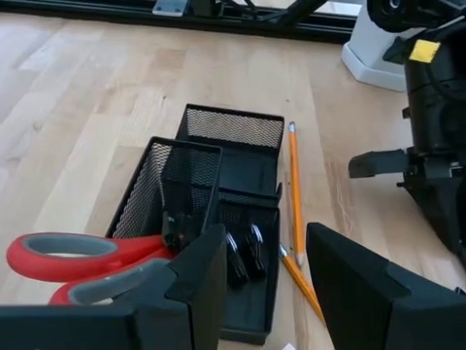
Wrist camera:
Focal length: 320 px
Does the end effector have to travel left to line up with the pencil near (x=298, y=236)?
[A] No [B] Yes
A
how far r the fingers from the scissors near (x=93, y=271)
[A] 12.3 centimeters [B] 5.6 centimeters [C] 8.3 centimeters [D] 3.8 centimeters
C
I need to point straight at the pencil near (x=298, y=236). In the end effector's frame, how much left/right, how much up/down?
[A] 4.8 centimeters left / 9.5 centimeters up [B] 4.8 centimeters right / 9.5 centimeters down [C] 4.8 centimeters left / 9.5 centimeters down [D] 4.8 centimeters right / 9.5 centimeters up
B
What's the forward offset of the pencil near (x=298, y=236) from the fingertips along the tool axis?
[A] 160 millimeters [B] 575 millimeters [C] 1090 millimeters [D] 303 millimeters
A
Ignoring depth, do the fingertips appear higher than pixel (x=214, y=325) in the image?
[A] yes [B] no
A
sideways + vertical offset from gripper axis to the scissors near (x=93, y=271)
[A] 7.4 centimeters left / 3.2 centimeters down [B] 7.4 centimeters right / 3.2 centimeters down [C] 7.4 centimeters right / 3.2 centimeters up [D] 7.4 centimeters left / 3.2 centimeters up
A
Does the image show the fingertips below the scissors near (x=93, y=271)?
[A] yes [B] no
B
